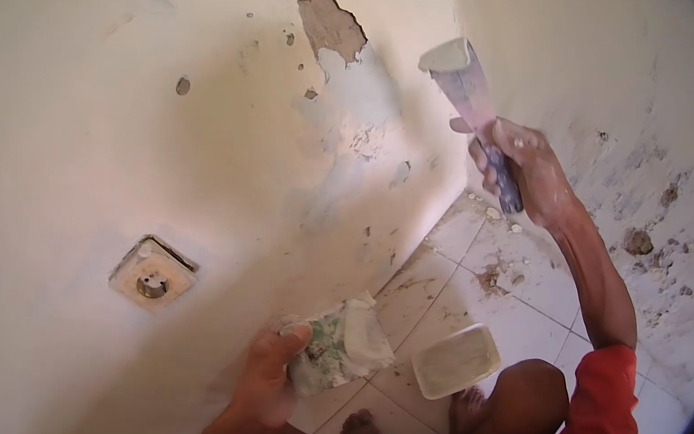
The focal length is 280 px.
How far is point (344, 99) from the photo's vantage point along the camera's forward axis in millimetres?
338

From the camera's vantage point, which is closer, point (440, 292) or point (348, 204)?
point (348, 204)

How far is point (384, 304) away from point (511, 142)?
63.6cm

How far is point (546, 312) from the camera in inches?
22.98

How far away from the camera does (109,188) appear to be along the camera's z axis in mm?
176

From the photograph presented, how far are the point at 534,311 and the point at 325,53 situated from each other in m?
0.768

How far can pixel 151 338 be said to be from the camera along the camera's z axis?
269 millimetres

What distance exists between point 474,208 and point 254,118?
741mm

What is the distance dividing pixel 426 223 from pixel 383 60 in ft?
1.708

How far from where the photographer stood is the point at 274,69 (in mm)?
245

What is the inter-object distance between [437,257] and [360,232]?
36.0 cm

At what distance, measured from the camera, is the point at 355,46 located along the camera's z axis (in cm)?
30.7

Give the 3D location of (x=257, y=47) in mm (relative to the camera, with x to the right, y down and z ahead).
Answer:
(-84, -163, 220)

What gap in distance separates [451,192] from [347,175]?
50.3 cm

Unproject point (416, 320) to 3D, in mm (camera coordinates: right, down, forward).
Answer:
(190, 280, 700)

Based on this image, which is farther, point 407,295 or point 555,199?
point 407,295

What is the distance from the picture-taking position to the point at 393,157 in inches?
18.59

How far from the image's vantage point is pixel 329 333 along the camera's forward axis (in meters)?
0.259

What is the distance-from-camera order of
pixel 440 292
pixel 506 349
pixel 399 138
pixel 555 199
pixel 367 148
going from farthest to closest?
pixel 440 292 → pixel 506 349 → pixel 399 138 → pixel 367 148 → pixel 555 199

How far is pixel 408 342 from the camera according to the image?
66.1cm

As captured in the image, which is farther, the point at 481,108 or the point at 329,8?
the point at 329,8

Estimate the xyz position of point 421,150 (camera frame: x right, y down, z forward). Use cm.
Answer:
(15.2, -13.1, 53.4)

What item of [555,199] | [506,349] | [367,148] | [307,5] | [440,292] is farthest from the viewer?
[440,292]
